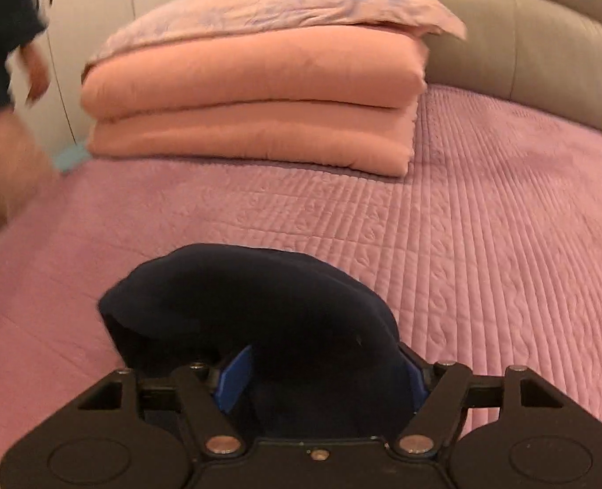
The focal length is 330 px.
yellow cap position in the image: yellow cap not found
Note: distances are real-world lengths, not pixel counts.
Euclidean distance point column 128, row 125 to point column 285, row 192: 0.354 metres
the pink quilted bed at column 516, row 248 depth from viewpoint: 0.269 metres
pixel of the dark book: not in this picture
